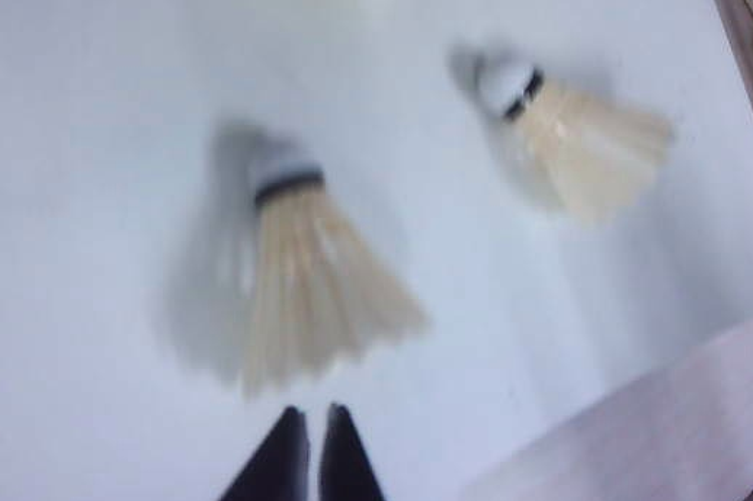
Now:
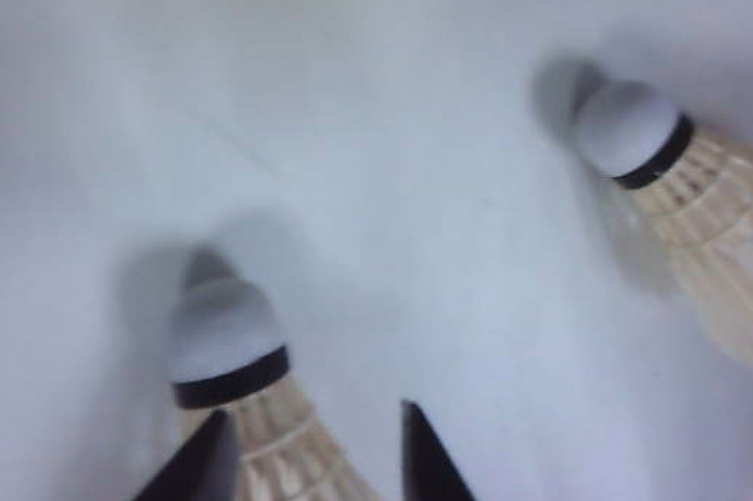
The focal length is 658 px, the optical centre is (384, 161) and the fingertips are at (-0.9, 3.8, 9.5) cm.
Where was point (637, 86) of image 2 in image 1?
[508, 56]
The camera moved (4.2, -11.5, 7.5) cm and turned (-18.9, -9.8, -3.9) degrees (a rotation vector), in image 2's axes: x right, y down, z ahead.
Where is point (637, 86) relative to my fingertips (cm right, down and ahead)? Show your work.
Same point in image 1: (508, 56)
Lens distortion: small
With the camera's turn undone = (508, 56) rotated by (18.9, 9.8, 3.9) degrees = (670, -187)
Shift in y = -187 - 86 = -273 px
Pixels from centre = -187 - 161 = -348 px
Depth = (focal length * move down - pixels from centre * move ahead) / shift = (658 * (-11.5) - (-348) * 7.5) / (-273) = (-7567 - (-2610)) / (-273) = -4957 / (-273) = 18.2 cm
Right of the camera = (x - centre x) * depth / focal length = (637 - 384) * 18.2 / 658 = 7.0 cm
Down from the camera = (y - centre y) * depth / focal length = (86 - 161) * 18.2 / 658 = -2.1 cm
From the fingertips = (right, down, depth) - fingertips = (7.0, -2.1, 18.2) - (-0.9, 3.8, 9.5) = (7.9, -5.9, 8.7) cm
Would closing now pinch that exact spot? no
